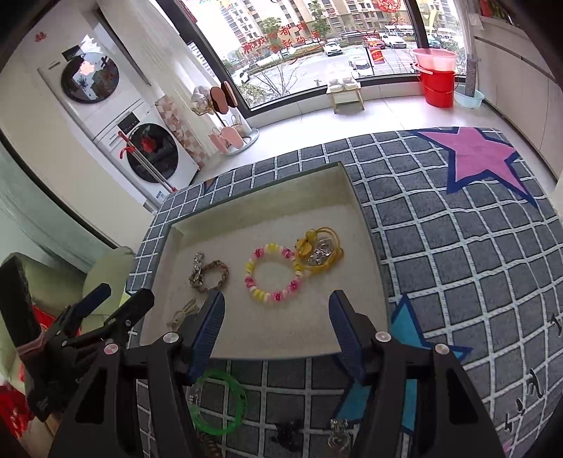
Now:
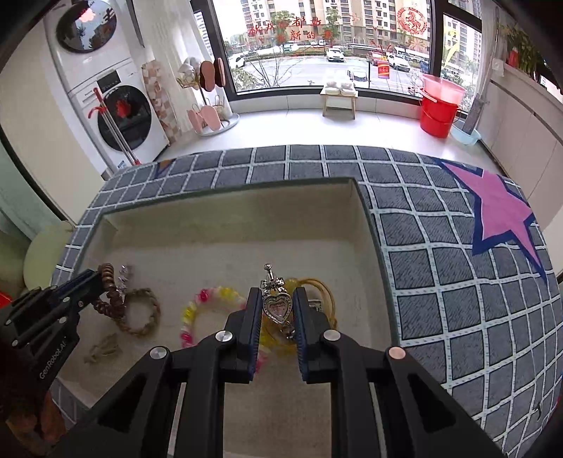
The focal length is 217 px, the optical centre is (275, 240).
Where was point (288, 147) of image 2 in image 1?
[299, 151]
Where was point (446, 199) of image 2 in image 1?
[421, 159]
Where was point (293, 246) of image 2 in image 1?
[311, 213]
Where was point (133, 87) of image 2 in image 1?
[153, 124]
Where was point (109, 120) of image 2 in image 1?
[140, 157]
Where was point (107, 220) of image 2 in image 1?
[175, 228]
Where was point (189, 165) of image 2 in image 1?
[230, 178]
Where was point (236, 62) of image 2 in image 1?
[241, 78]
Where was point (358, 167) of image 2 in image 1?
[351, 153]
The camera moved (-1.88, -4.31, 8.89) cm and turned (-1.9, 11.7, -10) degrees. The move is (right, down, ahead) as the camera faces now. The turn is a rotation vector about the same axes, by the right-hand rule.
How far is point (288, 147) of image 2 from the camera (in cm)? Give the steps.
Same point in image 1: (299, 151)
Lens distortion: too large to triangulate
Depth by eye ≈ 25.6 cm
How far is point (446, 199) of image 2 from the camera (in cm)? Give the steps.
Same point in image 1: (421, 159)
Lens distortion: too large to triangulate
Depth by eye ≈ 17.9 cm
